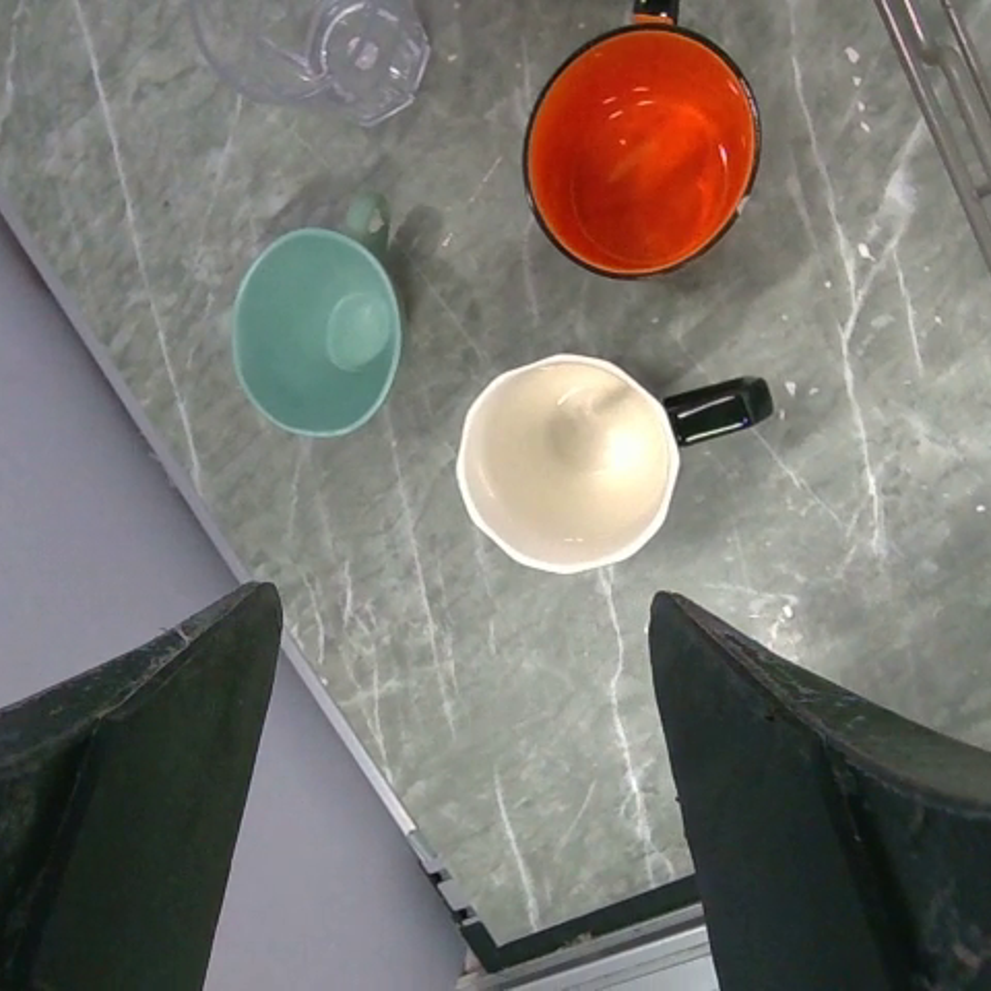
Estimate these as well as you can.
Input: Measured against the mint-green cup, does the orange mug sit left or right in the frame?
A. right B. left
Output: A
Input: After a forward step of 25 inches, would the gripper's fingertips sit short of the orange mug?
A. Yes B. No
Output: B
